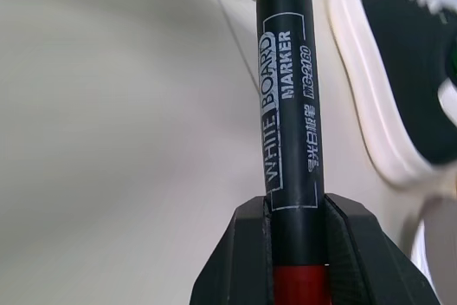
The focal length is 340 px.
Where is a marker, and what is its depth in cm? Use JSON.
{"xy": [288, 81], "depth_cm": 9.4}
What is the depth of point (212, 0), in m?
0.24
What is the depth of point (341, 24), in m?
0.33
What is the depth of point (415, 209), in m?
0.34
